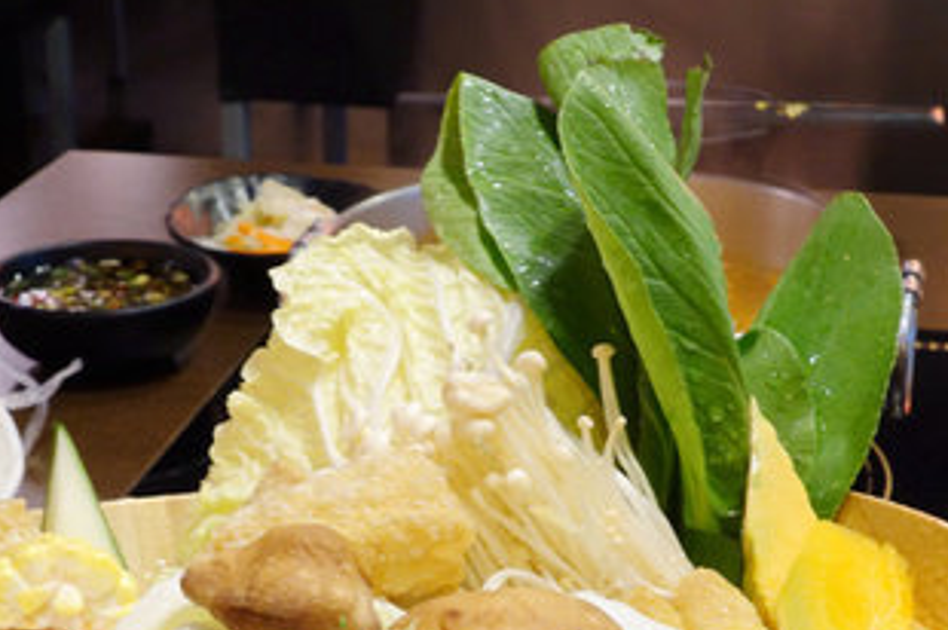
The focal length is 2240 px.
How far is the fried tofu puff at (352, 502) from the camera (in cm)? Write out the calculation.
Opposite edges: (226, 518), (467, 578)
True size: about 5.2 cm
Size in the image = sqrt((467 - 226)^2 + (578 - 518)^2) = 248 px
Distance = focal length * true size / size in the image = 2240 * 5.2 / 248 = 47.0 cm
